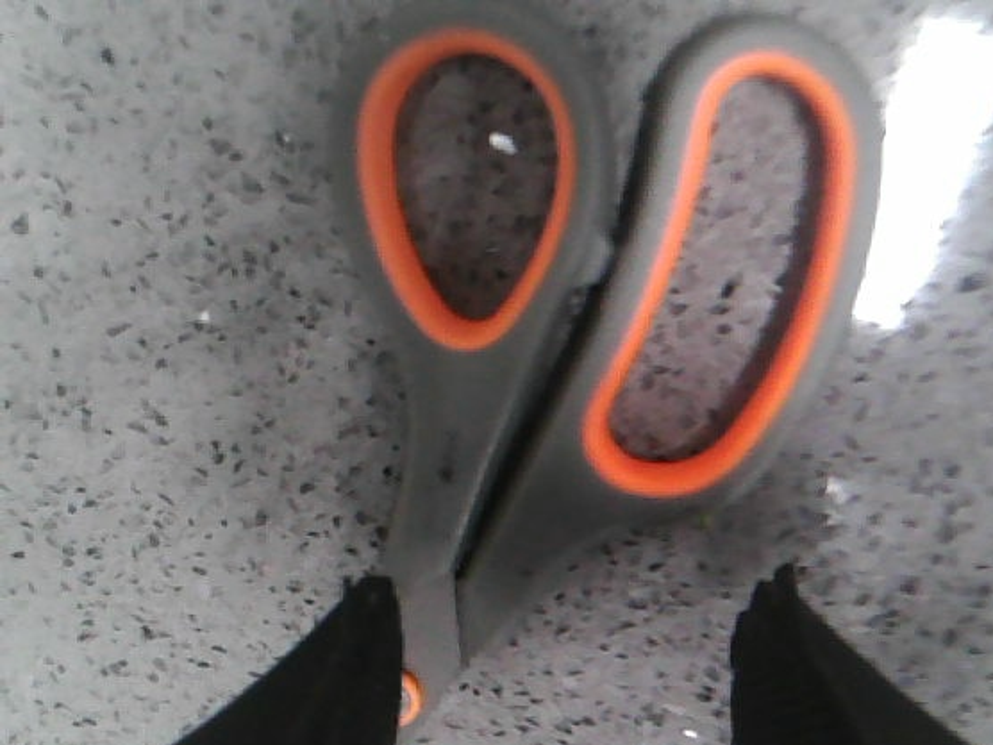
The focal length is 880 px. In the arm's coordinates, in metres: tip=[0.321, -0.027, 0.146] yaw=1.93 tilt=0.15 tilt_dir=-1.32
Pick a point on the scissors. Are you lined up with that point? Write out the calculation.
Scissors: at (518, 468)
Going straight down, the gripper lands at: (590, 554)
Error right in the picture ≈ -0.012 m
Error up in the picture ≈ 0.013 m
Picture right, in the arm's axes = (cos(yaw), sin(yaw)) = (cos(1.93), sin(1.93)) = (-0.352, 0.936)
Picture up, in the arm's axes = (-sin(yaw), cos(yaw)) = (-0.936, -0.352)
Move = error right * picture right + error up * picture up = -0.012 * (-0.352, 0.936) + 0.013 * (-0.936, -0.352) = (-0.008, -0.016) m
New position = tip + move = (0.321, -0.027) + (-0.008, -0.016) = (0.313, -0.043) m
Distance to move = sqrt((-0.008)^2 + (-0.016)^2) = 0.018 m
Lined up (within 0.02 m)? 0.018 < 0.02, so yes
